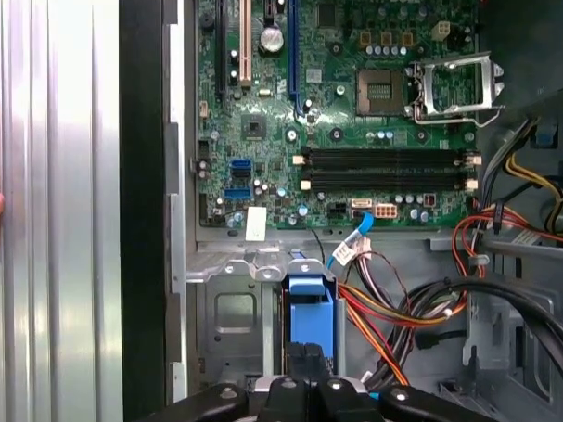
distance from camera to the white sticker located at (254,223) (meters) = 0.257
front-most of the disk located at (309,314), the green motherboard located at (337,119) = disk
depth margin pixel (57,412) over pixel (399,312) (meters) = 0.063
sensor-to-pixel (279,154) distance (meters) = 0.317
